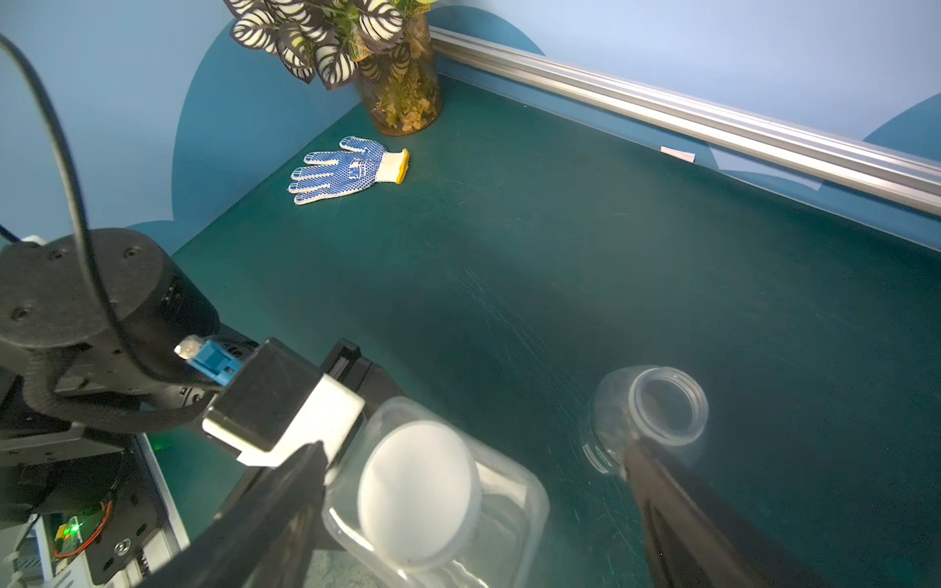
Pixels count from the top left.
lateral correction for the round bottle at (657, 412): Right
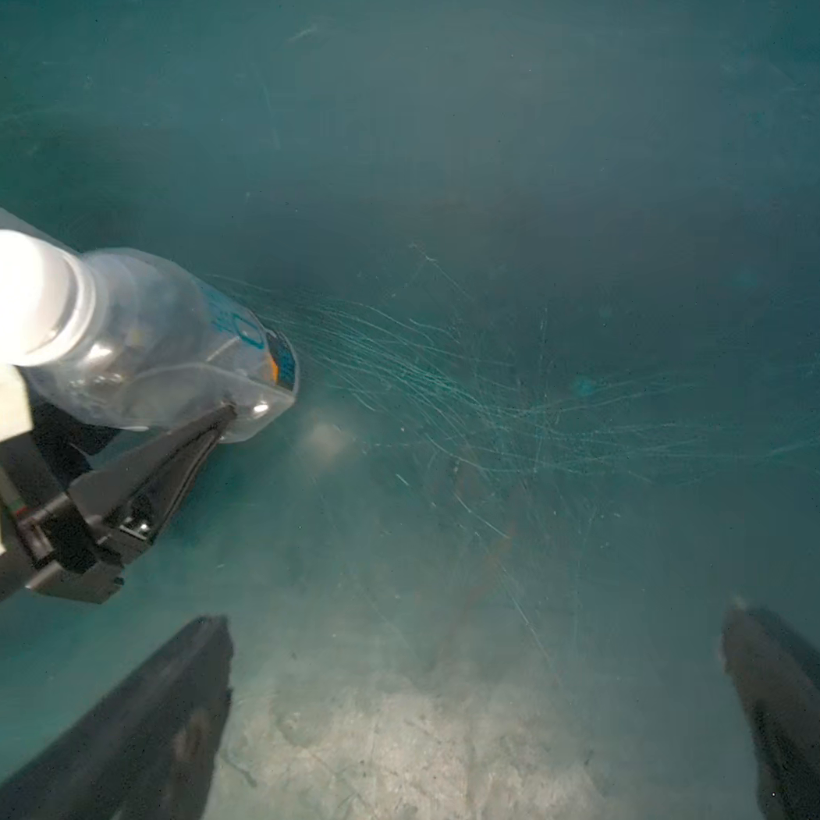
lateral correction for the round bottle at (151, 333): Left
